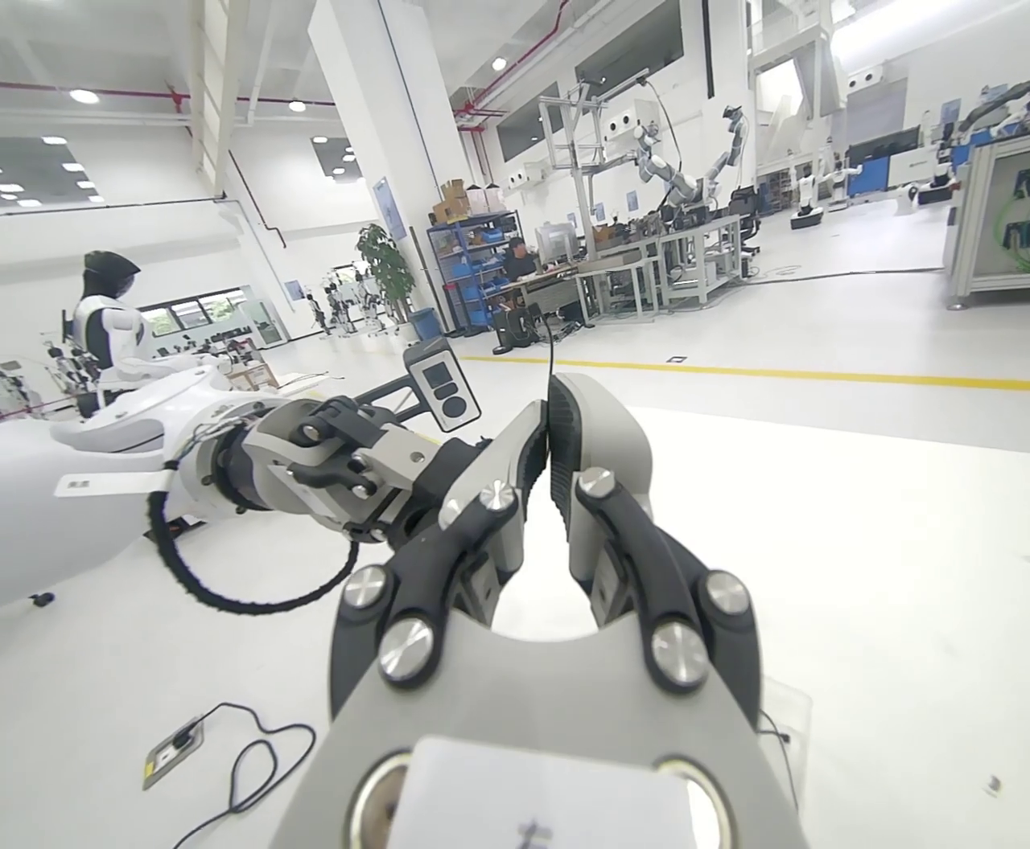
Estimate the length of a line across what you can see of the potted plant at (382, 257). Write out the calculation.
Actual size ≈ 123.5 cm
Endpoints: (365, 227), (407, 302)
Size in pixels = √((407 − 365)² + (302 − 227)²) = 86 px
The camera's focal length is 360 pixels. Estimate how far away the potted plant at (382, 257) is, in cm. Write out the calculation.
Depth = focal length × actual size / size in pixels = 360 × 123.5 / 86 = 517.0 cm
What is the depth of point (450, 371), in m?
0.261
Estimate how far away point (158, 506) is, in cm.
17.3
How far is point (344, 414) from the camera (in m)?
0.163
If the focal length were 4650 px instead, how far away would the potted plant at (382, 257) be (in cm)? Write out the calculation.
Depth = focal length × actual size / size in pixels = 4650 × 123.5 / 86 = 6677.6 cm
